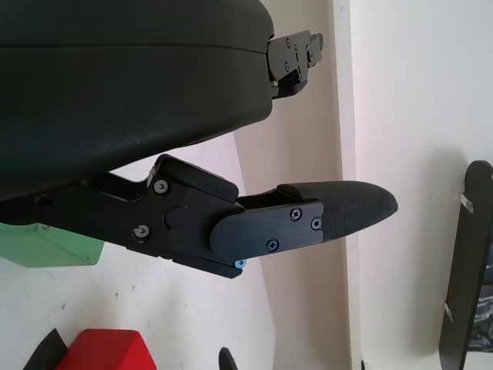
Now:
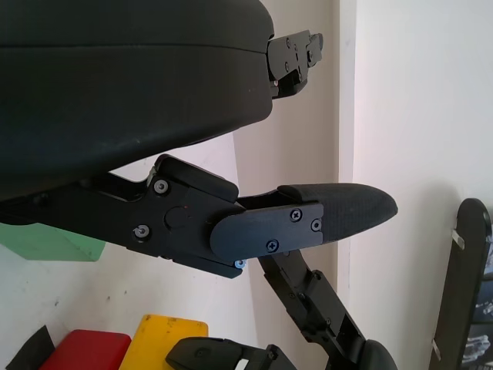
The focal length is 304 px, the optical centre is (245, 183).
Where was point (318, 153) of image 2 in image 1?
[318, 128]
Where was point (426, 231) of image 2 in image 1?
[433, 197]
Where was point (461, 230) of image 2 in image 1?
[469, 194]
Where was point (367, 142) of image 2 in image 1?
[368, 112]
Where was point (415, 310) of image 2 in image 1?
[426, 275]
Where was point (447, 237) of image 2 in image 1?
[455, 201]
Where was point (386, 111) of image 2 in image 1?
[385, 77]
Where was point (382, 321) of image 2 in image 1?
[393, 289]
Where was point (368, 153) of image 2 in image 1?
[369, 123]
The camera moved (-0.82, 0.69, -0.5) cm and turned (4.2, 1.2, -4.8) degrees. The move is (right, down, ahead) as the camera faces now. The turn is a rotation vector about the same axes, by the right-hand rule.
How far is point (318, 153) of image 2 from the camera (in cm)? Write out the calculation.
Same point in image 1: (318, 128)
Lens distortion: small
Corrected for the turn = (318, 128) rotated by (-4.2, -1.2, 4.8) degrees = (314, 157)
Disparity in x = 314 - 318 = -4 px, too small to triangulate
Depth by eye: about 54.6 cm
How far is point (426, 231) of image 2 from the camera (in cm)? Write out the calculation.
Same point in image 1: (433, 197)
Lens distortion: small
Corrected for the turn = (433, 197) rotated by (-4.2, -1.2, 4.8) degrees = (423, 235)
Disparity in y = 235 - 231 = 4 px, too small to triangulate
Depth by eye: about 62.4 cm
